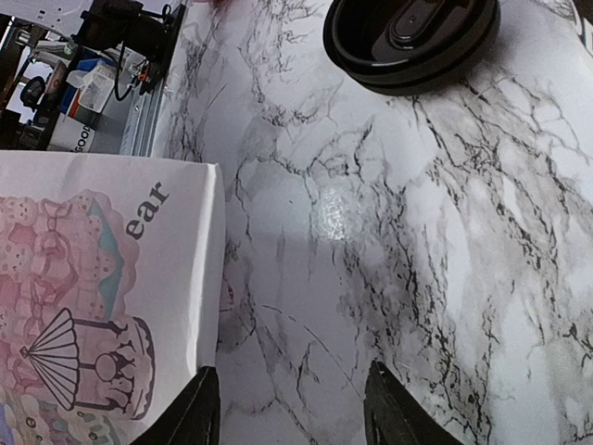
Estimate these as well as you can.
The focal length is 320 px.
<question>Pixel 328,234: less than 90 millimeters from camera?</question>
<answer>no</answer>
<question>Is pixel 178,58 more in the foreground than pixel 288,316?</question>
<answer>no</answer>
<question>From the camera, how far is pixel 549,267? Measure in millimeters. No need to be exact.</question>
<answer>It's about 87 millimeters away.</answer>
<question>Estimate how far from the lens pixel 424,172 is. Measure in millimeters. No need to be exact.</question>
<answer>Roughly 130 millimeters from the viewpoint.</answer>
<question>distance between pixel 507,333 and pixel 532,197? Measure in millimeters. No need to be exact.</question>
<answer>Looks like 52 millimeters.</answer>
<question>i need the depth for pixel 507,333
Measure in millimeters. No need to be exact.</question>
<answer>It's about 92 millimeters away.</answer>
<question>Report the depth value at pixel 532,197. Measure in millimeters. No need to be exact.</question>
<answer>97 millimeters, roughly.</answer>
